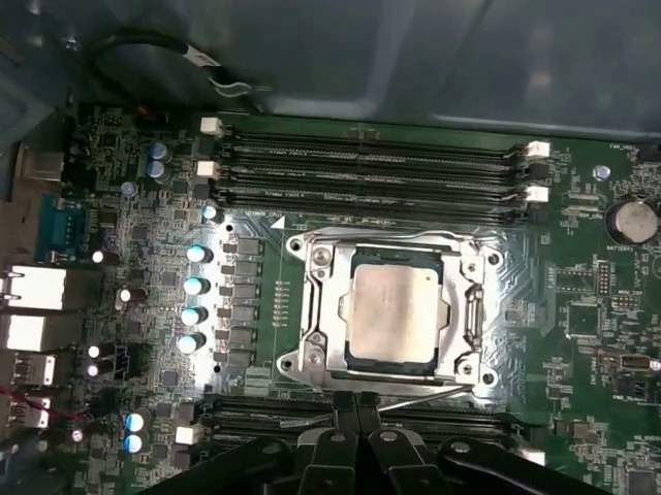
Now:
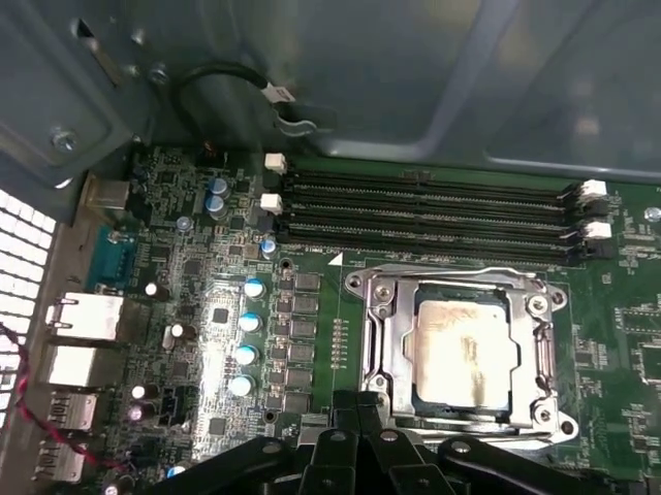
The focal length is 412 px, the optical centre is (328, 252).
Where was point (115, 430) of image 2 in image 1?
[79, 382]
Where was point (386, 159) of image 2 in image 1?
[331, 116]
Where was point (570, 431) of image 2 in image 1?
[490, 381]
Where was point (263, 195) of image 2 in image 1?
[199, 162]
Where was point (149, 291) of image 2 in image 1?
[96, 258]
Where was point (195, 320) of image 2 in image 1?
[145, 283]
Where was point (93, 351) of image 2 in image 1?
[43, 319]
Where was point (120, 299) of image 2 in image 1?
[63, 271]
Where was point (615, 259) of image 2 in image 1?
[554, 220]
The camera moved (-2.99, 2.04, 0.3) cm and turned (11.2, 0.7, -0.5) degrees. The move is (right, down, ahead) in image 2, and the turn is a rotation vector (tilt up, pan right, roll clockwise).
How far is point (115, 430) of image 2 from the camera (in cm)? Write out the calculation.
Same point in image 1: (79, 382)
Lens distortion: small
Corrected for the turn = (79, 382) rotated by (-11.2, -0.7, 0.5) degrees = (48, 477)
Shift in x = 48 − 115 = -67 px
Pixels from centre = 48 − 328 = -280 px
Depth = (focal length × move right − pixels from centre × move ahead) / shift = (412 × (-2.99) − (-280) × 0.3) / (-67) = (-1231.88 − (-84)) / (-67) = -1147.88 / (-67) = 17.1 cm
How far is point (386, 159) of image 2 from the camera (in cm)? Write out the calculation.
Same point in image 1: (331, 116)
Lens distortion: small
Corrected for the turn = (331, 116) rotated by (-11.2, -0.7, 0.5) degrees = (327, 201)
Shift in x = 327 − 386 = -59 px
Pixels from centre = 327 − 328 = -1 px
Depth = (focal length × move right − pixels from centre × move ahead) / shift = (412 × (-2.99) − (-1) × 0.3) / (-59) = (-1231.88 − (-0.3)) / (-59) = -1231.58 / (-59) = 20.9 cm
